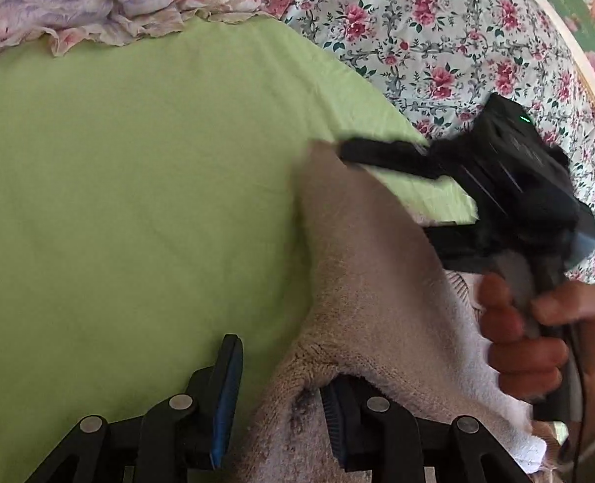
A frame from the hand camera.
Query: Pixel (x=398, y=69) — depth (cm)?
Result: Approximately 36.4 cm.
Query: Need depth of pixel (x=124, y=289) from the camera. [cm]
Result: Estimated at 9.3 cm.
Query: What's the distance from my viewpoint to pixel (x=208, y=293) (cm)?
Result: Roughly 11.4 cm from the viewpoint.
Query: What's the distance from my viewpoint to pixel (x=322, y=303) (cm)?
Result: Roughly 11.1 cm from the viewpoint.
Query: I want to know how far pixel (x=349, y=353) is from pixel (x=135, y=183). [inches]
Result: Best guess: 4.4 in.
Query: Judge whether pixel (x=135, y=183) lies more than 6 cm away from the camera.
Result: Yes
